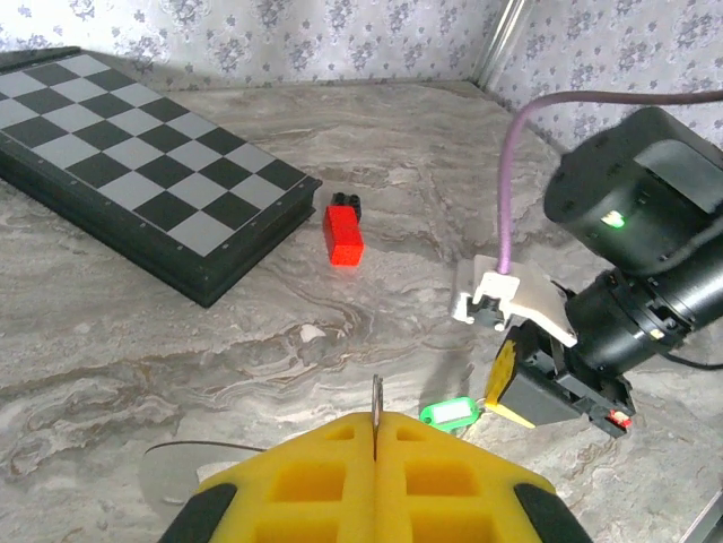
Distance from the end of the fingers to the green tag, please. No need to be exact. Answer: about 28cm
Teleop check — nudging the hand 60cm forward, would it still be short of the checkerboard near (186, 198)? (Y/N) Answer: N
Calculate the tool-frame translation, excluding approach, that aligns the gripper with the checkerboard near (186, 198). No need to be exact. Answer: left by 17cm, down by 4cm
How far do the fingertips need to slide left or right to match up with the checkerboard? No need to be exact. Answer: left by 17cm
